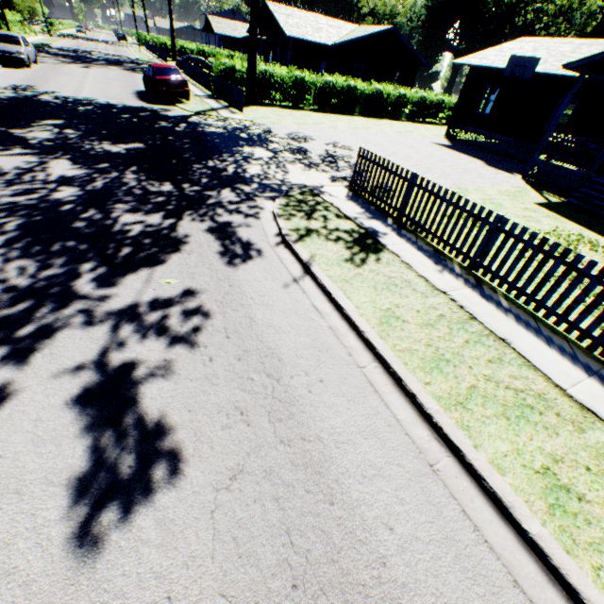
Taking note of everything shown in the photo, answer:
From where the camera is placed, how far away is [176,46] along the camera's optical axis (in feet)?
150

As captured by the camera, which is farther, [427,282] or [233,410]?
[427,282]

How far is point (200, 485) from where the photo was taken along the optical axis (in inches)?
106

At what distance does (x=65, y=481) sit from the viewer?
255cm

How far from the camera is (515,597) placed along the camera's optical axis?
2412 millimetres

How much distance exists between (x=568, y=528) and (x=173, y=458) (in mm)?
3689

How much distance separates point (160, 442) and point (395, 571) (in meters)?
2.32

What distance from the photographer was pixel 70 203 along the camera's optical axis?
6.35 m

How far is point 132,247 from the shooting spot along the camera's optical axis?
17.8 feet

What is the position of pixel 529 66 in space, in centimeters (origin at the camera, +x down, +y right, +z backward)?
(-1328, 1285, -1703)

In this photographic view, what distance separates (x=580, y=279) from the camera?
4906mm

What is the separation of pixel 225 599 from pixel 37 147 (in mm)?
11595

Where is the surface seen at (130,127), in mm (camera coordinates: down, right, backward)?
(-6824, -6713, -11836)

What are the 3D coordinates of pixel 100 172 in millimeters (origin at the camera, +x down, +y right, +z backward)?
(-3396, -5272, -7902)

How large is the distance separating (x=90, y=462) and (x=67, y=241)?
13.9 ft

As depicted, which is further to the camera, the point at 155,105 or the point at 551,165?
the point at 155,105

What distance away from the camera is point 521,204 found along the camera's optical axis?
11609 millimetres

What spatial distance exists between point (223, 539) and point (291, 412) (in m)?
1.27

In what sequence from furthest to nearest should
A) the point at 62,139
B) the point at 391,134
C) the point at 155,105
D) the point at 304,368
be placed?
the point at 391,134, the point at 155,105, the point at 62,139, the point at 304,368

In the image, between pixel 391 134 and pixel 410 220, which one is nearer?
pixel 410 220

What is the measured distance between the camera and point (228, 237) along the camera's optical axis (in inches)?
245

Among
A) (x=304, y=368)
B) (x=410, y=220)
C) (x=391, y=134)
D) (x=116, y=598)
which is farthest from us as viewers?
(x=391, y=134)

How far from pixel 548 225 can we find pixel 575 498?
1008 cm
